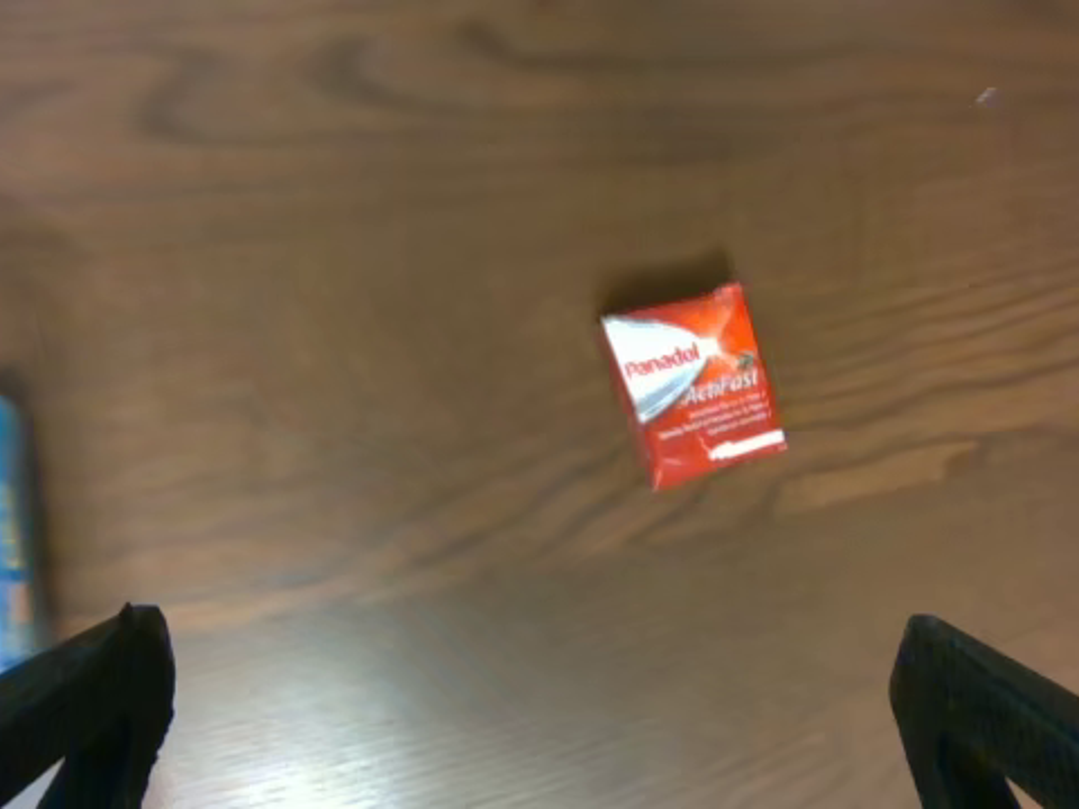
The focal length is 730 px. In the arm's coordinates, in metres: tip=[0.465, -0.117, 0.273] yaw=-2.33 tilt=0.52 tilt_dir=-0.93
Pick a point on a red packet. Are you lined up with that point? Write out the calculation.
Red packet: pixel (688, 369)
Where the gripper would land: (480, 515)
Error right in the picture ≈ 0.098 m
Error up in the picture ≈ 0.072 m
Picture right, in the arm's axes = (cos(yaw), sin(yaw)) = (cos(-2.33), sin(-2.33)) = (-0.688, -0.725)
Picture up, in the arm's axes = (-sin(yaw), cos(yaw)) = (0.725, -0.688)
Move = error right × picture right + error up × picture up = 0.098 × (-0.688, -0.725) + 0.072 × (0.725, -0.688) = (-0.015, -0.121) m
Target = tip + move = (0.465, -0.117) + (-0.015, -0.121) = (0.450, -0.238) m
Distance to move = √((-0.015)² + (-0.121)²) = 0.122 m
Lined up (within 0.02 m)? 0.122 ≥ 0.02, so no
